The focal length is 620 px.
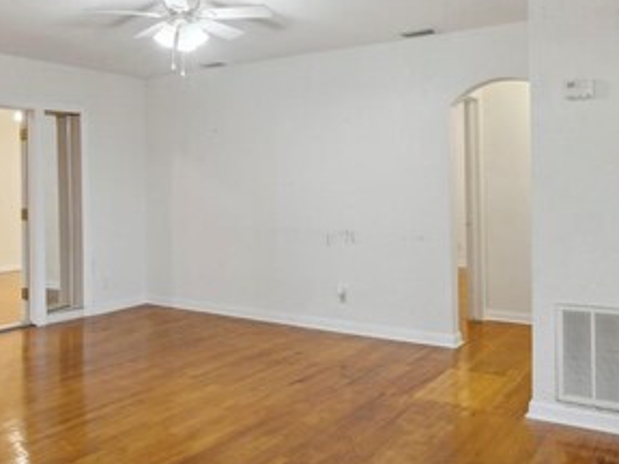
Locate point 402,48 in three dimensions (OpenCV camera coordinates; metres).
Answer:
(0.79, -1.56, 5.12)

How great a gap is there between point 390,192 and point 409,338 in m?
1.24

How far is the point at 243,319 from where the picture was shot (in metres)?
6.23

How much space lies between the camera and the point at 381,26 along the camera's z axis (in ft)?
15.4

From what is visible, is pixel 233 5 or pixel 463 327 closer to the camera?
pixel 233 5

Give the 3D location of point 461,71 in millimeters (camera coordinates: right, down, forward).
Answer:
(1216, -1291, 4868)

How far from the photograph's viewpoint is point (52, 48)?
5.31 m

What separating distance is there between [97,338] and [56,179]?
1926 millimetres

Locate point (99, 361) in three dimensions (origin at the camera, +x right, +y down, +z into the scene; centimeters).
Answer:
(-159, 97, 482)

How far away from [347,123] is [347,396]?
251cm

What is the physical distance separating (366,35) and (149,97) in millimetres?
2951

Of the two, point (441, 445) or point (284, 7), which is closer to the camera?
point (441, 445)

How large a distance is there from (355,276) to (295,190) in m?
1.00

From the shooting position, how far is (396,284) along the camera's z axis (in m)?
5.34

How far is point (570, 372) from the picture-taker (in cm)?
348

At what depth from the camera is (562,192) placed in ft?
11.2

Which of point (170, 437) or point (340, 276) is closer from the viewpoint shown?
point (170, 437)

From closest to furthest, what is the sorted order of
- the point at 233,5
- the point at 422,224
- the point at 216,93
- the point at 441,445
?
the point at 441,445
the point at 233,5
the point at 422,224
the point at 216,93

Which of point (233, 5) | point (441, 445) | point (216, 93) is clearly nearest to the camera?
point (441, 445)

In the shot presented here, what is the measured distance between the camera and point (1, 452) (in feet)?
10.7

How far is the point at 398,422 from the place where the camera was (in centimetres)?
356

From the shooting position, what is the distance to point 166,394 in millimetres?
4074

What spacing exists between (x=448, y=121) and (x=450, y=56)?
519mm
